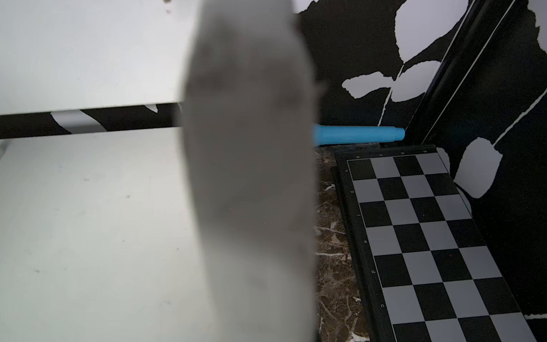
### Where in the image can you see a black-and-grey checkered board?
(438, 257)

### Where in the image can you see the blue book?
No blue book in view.

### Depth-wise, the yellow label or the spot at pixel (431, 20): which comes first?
Not found.

